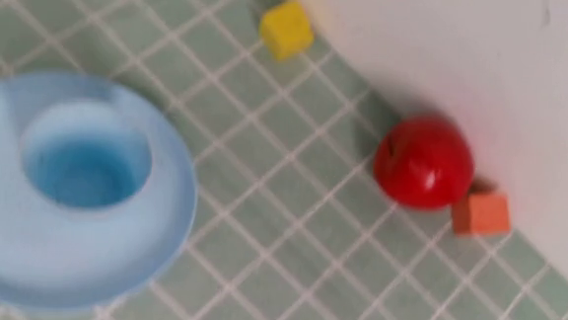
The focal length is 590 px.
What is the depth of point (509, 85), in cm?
44.5
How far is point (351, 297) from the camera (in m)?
0.506
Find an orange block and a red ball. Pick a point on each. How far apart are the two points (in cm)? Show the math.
Orange block: pixel (480, 214), depth ≈ 52.7 cm
Red ball: pixel (424, 168), depth ≈ 48.1 cm
Offset in the image plane ≈ 7.0 cm
Depth offset = 52.7 − 48.1 = 4.6 cm
Straight-line distance = √(offset in the image plane² + depth offset²) = √(7.0² + 4.6²) = 8.4 cm
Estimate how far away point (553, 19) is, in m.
0.375
